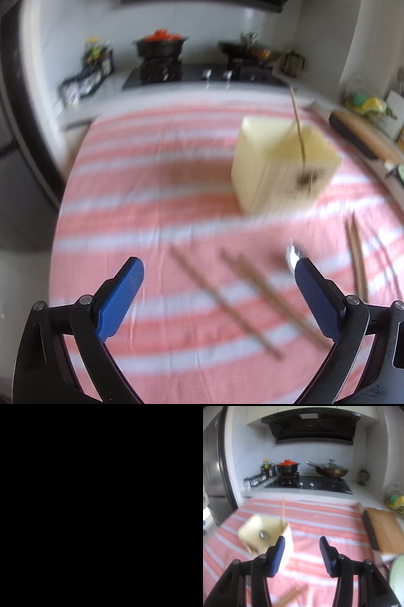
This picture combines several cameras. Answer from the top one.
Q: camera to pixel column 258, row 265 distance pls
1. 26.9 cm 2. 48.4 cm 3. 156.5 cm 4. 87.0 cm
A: 1
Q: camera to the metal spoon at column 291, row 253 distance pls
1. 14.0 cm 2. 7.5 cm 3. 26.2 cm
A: 3
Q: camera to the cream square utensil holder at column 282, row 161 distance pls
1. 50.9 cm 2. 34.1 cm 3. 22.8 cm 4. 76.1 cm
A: 3
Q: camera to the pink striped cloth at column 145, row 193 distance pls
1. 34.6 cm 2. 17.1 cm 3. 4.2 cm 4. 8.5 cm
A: 1
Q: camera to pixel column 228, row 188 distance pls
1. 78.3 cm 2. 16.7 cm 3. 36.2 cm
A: 3
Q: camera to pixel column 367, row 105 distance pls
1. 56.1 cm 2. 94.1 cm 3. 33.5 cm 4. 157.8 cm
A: 1
